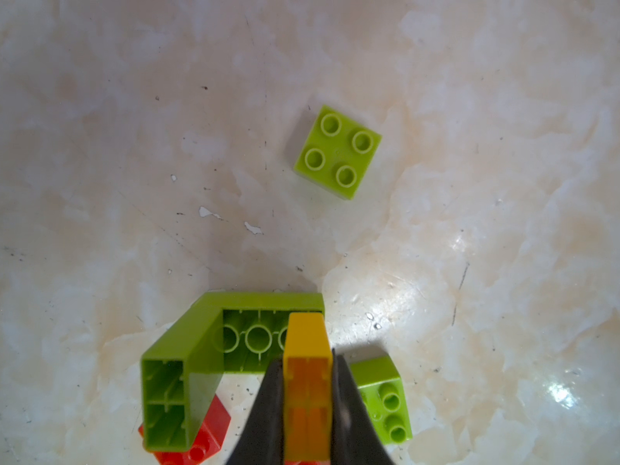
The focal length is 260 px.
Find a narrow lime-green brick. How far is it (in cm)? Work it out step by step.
Position in the image: (340, 147)
Opposite edges: (307, 137), (367, 168)
Span in pixels = √((367 - 307)² + (168 - 137)²) = 68 px
True span ≈ 3.1 cm
Distance = focal length · true span / span in pixels = 260 · 3.1 / 68 = 11.9 cm
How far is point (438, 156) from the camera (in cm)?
14.2
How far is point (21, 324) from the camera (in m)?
0.151
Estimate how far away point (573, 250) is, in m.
0.145
